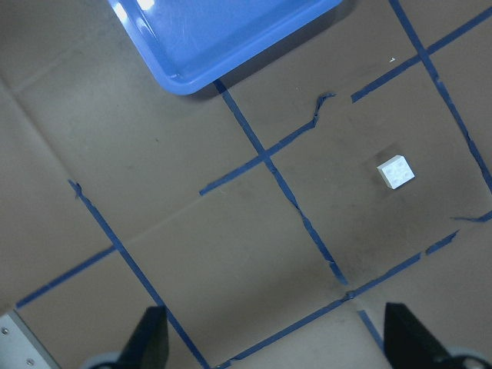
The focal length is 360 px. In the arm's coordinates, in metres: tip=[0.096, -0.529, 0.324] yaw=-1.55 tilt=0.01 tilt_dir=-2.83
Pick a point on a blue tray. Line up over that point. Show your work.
Blue tray: at (190, 41)
Spot straight below the gripper: (256, 197)
Offset right in the picture ≈ -0.081 m
Offset up in the picture ≈ 0.205 m
Picture right, in the arm's axes = (cos(yaw), sin(yaw)) = (cos(-1.55), sin(-1.55)) = (0.021, -1.000)
Picture up, in the arm's axes = (-sin(yaw), cos(yaw)) = (1.000, 0.021)
Move = offset right × picture right + offset up × picture up = -0.081 × (0.021, -1.000) + 0.205 × (1.000, 0.021) = (0.203, 0.085) m
Goal = tip + move = (0.096, -0.529) + (0.203, 0.085) = (0.299, -0.444) m
Distance to move = √(0.203² + 0.085²) = 0.220 m
Lined up to begin with (within 0.02 m)? 0.220 ≥ 0.02, so no
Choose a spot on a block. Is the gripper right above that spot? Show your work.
Block: at (395, 171)
Spot straight below the gripper: (256, 197)
Offset right in the picture ≈ 0.180 m
Offset up in the picture ≈ 0.035 m
Picture right, in the arm's axes = (cos(yaw), sin(yaw)) = (cos(-1.55), sin(-1.55)) = (0.021, -1.000)
Picture up, in the arm's axes = (-sin(yaw), cos(yaw)) = (1.000, 0.021)
Move = offset right × picture right + offset up × picture up = 0.180 × (0.021, -1.000) + 0.035 × (1.000, 0.021) = (0.039, -0.179) m
Goal = tip + move = (0.096, -0.529) + (0.039, -0.179) = (0.135, -0.708) m
Distance to move = √(0.039² + (-0.179)²) = 0.183 m
Lined up (within 0.02 m)? 0.183 ≥ 0.02, so no
